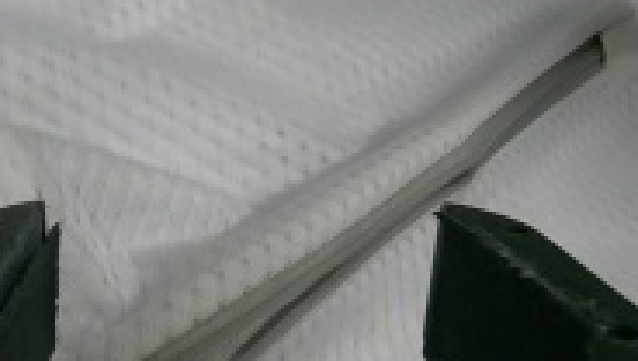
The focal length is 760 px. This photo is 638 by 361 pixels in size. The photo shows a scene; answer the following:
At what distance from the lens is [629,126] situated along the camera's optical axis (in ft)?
1.037

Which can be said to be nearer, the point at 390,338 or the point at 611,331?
the point at 611,331

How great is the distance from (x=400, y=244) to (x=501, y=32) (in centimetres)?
12.1

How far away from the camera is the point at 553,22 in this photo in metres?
0.325

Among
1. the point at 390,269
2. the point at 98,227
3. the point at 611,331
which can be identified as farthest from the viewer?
the point at 390,269

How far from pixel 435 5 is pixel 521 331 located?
226 millimetres

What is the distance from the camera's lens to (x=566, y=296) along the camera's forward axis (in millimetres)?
82

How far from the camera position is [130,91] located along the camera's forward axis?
203 millimetres

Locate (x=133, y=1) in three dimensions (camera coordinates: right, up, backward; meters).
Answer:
(-0.057, 0.055, -0.225)

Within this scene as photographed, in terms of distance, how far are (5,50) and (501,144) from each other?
165 mm

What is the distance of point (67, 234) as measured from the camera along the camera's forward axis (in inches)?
6.15

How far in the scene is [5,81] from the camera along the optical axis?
7.24 inches

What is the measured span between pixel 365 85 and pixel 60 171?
0.123 meters

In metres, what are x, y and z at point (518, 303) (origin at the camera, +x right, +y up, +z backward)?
(0.022, -0.014, -0.089)

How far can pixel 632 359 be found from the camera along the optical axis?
0.076 m

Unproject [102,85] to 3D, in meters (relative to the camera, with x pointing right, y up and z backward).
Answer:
(-0.059, 0.026, -0.199)

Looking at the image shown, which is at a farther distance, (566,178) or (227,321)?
(566,178)

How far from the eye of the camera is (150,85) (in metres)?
0.208

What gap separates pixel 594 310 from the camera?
0.263ft

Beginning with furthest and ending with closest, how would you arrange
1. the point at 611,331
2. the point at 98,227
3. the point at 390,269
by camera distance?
1. the point at 390,269
2. the point at 98,227
3. the point at 611,331

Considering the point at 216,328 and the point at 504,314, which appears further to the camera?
the point at 216,328

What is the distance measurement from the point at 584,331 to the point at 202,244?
0.384 feet
